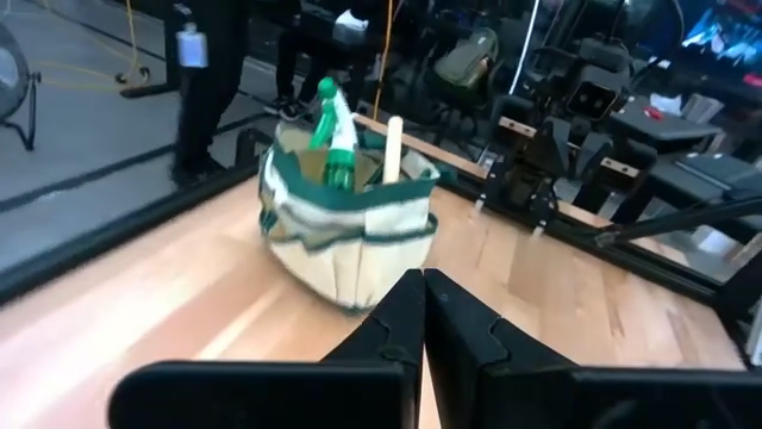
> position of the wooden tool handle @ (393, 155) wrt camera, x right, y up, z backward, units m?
(0.009, 0.066, -0.406)
